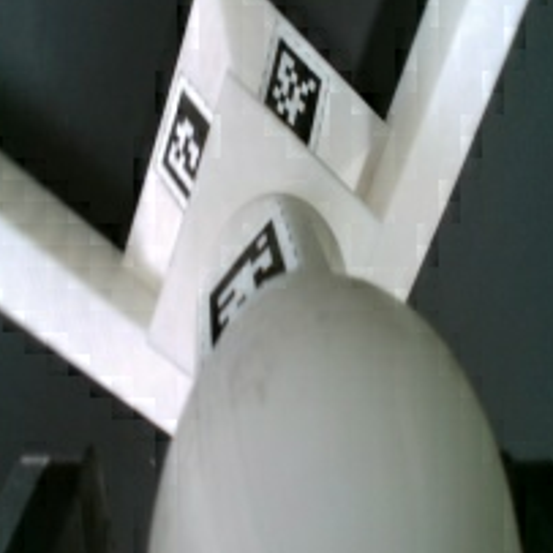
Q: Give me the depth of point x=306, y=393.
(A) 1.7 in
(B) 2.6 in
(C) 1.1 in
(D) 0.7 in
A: B
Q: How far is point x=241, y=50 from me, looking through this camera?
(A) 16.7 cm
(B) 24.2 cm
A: A
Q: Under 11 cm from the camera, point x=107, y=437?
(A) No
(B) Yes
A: A
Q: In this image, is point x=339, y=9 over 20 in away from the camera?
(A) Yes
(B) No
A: B
